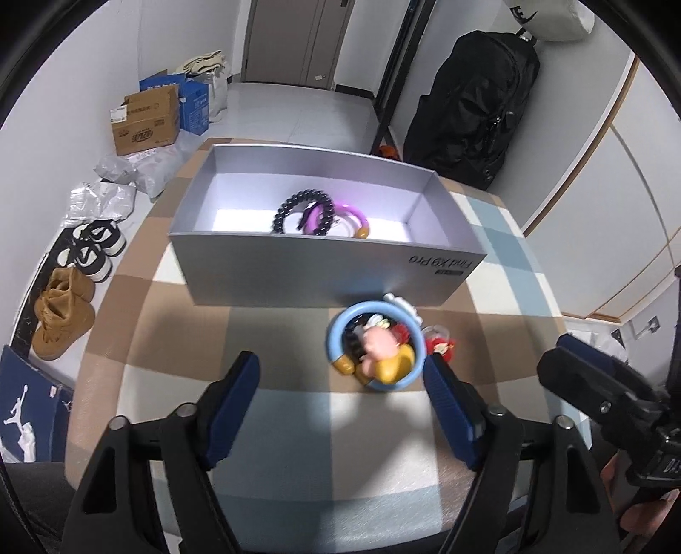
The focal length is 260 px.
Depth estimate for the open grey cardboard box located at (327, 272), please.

around 0.141 m

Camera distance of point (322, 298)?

around 0.162 m

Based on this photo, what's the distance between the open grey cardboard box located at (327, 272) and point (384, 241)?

around 0.035 m

